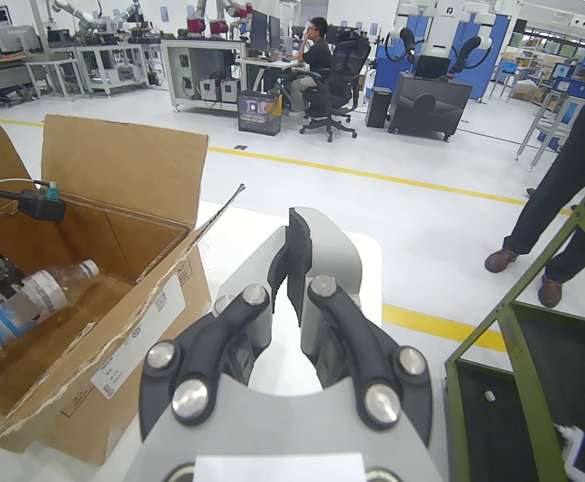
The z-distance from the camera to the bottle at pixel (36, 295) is 30.1cm.
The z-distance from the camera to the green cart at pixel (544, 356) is 53.7cm.
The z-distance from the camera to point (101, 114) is 307.2cm.
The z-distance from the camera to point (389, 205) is 182.1cm.
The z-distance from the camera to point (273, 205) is 173.9cm.
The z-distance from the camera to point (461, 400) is 75.6cm.
